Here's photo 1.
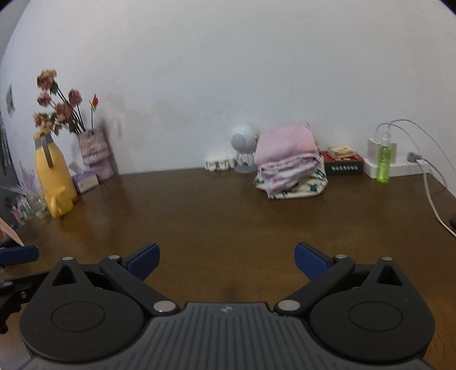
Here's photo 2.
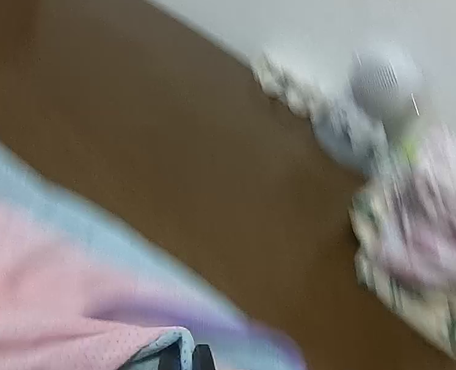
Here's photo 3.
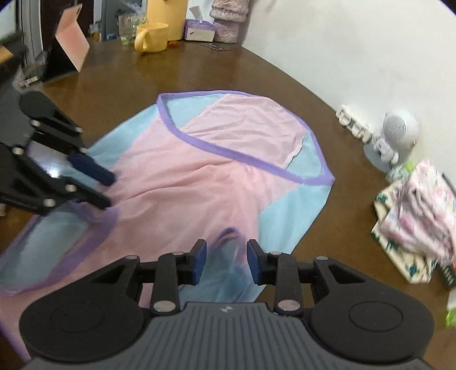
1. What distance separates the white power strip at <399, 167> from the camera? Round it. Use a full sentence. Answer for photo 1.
Along the camera's viewing axis, the white power strip at <399, 167> is 41 cm out.
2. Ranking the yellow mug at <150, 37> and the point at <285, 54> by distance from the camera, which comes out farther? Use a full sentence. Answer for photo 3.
Of the pair the yellow mug at <150, 37> and the point at <285, 54>, the one farther out is the point at <285, 54>.
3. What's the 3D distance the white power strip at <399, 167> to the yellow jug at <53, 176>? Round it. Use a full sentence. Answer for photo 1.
The estimated distance from the yellow jug at <53, 176> to the white power strip at <399, 167> is 112 cm.
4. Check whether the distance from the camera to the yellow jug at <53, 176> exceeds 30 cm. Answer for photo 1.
Yes
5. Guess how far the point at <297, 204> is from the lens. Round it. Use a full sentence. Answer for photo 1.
Measured from the camera, the point at <297, 204> is 41 cm away.
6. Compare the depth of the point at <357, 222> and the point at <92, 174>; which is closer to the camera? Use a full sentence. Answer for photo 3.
Depth-wise, of the point at <357, 222> and the point at <92, 174>, the nearer is the point at <92, 174>.
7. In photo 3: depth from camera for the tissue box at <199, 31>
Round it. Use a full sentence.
From where the picture was taken, the tissue box at <199, 31> is about 57 cm away.
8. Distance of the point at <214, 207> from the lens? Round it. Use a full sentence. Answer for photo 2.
The z-distance from the camera to the point at <214, 207> is 33 cm.
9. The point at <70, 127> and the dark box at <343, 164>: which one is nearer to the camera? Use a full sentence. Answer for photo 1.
For the point at <70, 127> versus the dark box at <343, 164>, closer to the camera is the dark box at <343, 164>.
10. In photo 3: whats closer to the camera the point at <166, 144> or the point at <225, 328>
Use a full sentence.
For the point at <166, 144> versus the point at <225, 328>, closer to the camera is the point at <225, 328>.
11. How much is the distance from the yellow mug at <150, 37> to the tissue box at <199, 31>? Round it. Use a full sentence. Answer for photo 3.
The direct distance between the yellow mug at <150, 37> and the tissue box at <199, 31> works out to 22 cm.
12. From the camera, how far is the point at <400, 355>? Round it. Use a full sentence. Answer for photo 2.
The z-distance from the camera to the point at <400, 355> is 30 cm.
